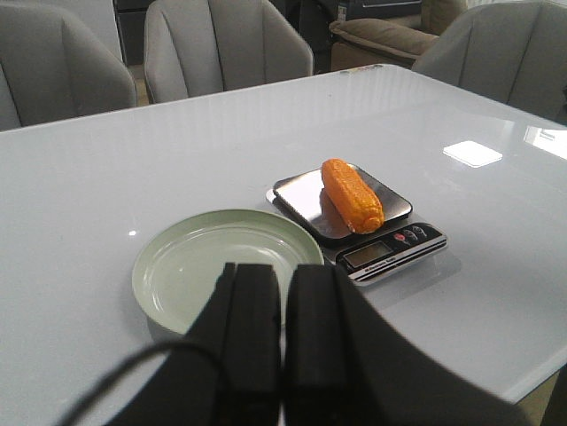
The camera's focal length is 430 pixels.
Operator: Which side edge of the image is the scale near (370, 256) close to, left or right?
Robot: right
Operator: If a crop mistakenly cut the part of the plate near (178, 268) out of the photo, which half was removed, right or left?
Robot: left
